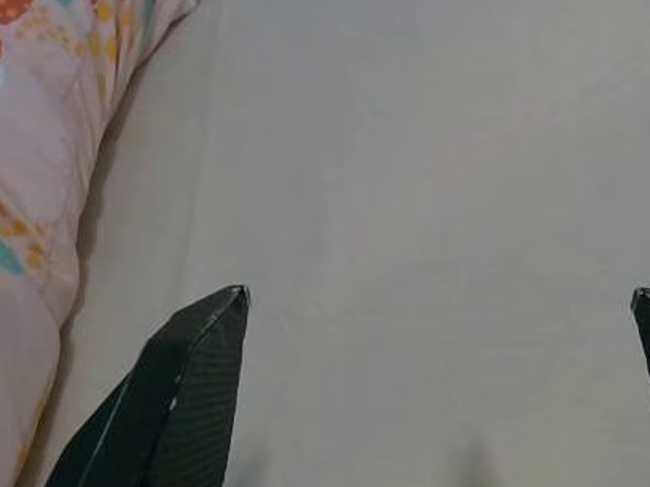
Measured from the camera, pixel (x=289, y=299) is 0.287 m away.
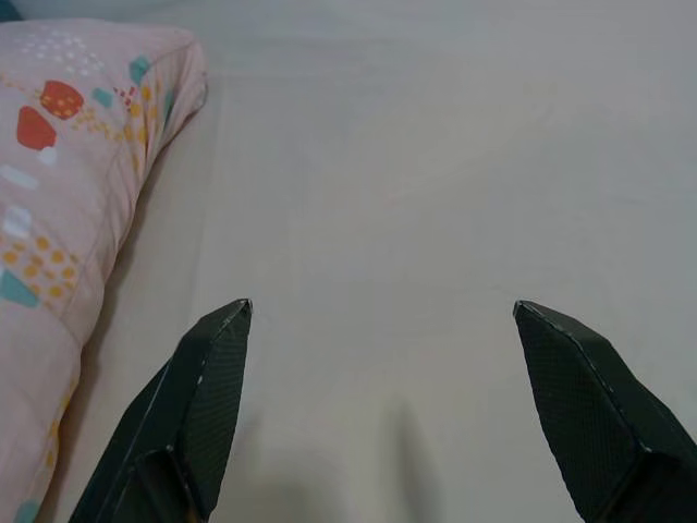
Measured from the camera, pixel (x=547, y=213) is 0.290 m away.
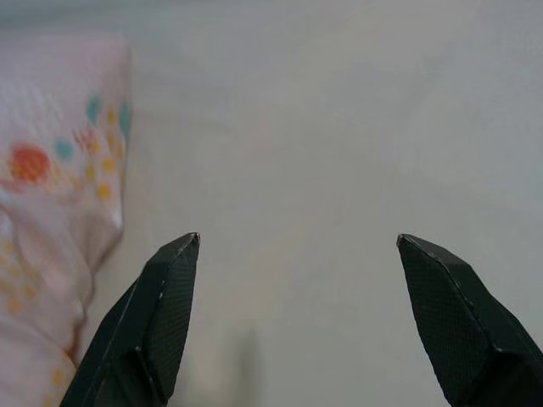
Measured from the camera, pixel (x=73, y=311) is 0.278 m away.
